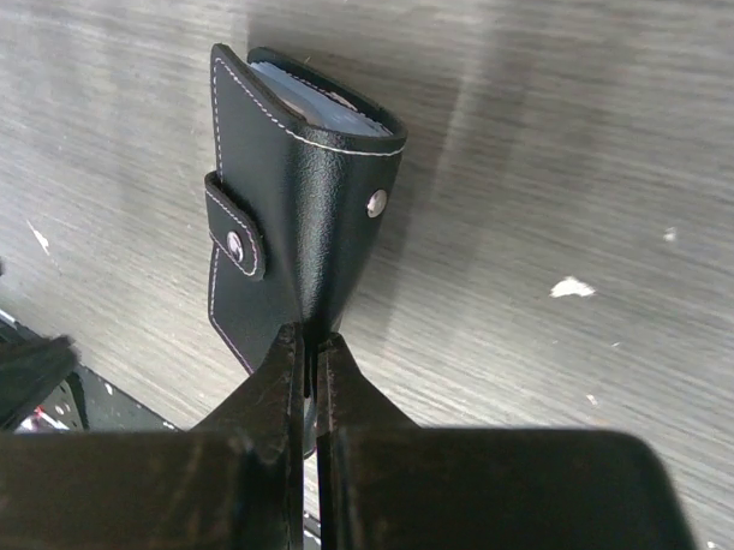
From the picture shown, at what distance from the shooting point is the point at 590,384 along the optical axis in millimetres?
156

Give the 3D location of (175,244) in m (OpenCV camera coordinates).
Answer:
(-0.084, -0.013, 0.222)

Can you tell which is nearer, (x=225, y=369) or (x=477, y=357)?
(x=477, y=357)

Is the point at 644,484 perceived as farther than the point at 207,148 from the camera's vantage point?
No

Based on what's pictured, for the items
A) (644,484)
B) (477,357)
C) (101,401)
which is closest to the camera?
(644,484)

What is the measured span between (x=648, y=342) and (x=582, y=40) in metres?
0.078

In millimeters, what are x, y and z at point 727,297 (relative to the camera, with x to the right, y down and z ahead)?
(83, 5, 127)

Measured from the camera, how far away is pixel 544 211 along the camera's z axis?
0.450 ft

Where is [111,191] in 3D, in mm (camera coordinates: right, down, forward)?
(-116, -38, 226)

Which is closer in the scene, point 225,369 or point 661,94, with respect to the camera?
point 661,94

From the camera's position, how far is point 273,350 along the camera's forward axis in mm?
119

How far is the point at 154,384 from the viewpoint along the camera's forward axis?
30.1cm

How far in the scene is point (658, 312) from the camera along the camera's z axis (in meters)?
0.136

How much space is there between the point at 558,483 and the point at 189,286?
221 millimetres

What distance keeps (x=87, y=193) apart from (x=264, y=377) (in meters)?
0.187

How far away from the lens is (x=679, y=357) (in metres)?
0.139

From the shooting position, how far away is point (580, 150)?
12.6 cm

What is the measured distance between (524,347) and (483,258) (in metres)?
0.031

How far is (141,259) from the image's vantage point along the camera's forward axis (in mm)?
241

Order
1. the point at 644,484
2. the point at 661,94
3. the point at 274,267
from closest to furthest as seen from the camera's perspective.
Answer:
the point at 644,484, the point at 661,94, the point at 274,267

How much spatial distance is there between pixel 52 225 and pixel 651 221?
0.911ft

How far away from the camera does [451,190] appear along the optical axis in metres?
0.147

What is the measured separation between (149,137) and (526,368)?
16.0 cm
